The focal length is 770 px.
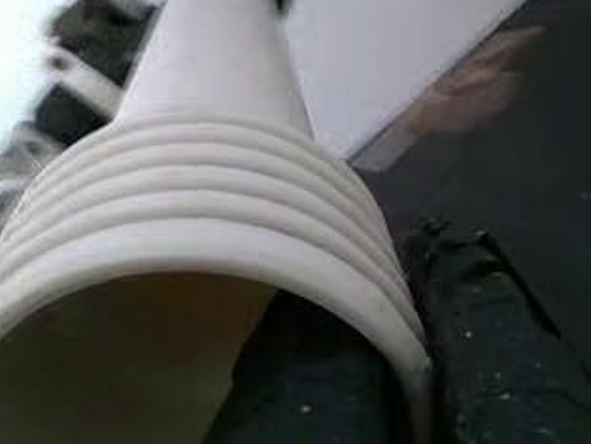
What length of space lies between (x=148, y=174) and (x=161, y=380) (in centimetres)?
4.5

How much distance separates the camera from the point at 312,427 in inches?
2.40

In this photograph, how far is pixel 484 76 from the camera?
574mm

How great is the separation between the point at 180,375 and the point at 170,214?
4.9 cm

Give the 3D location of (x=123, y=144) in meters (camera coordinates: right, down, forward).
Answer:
(-0.018, -0.008, 0.081)

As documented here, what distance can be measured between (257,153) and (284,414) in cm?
2.8

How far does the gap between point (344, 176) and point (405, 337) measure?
24mm

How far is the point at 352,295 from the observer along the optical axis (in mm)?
68

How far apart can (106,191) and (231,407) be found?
2.4 cm

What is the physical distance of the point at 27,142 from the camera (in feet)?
0.956

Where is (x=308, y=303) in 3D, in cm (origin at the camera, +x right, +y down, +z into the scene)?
(0.1, 0.8, 7.3)

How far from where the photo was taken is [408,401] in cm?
7.0

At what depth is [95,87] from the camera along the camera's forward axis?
29.6cm

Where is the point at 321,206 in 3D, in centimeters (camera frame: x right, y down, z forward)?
(0.3, -0.1, 7.7)

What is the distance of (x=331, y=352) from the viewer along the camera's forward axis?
0.222 ft

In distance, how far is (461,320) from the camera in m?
0.071

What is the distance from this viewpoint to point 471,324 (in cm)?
7.0
